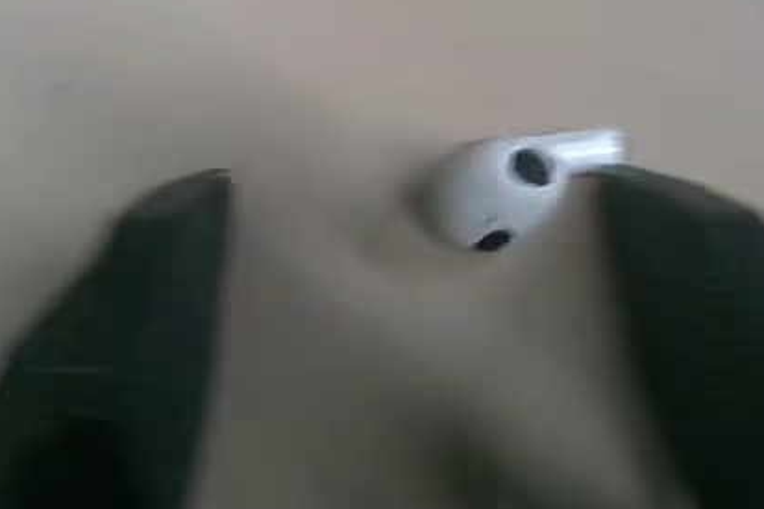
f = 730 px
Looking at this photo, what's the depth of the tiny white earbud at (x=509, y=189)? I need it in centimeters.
~9.4 centimeters
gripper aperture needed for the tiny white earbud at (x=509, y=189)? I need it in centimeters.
~1.3 centimeters
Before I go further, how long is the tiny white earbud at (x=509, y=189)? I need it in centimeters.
~2.7 centimeters
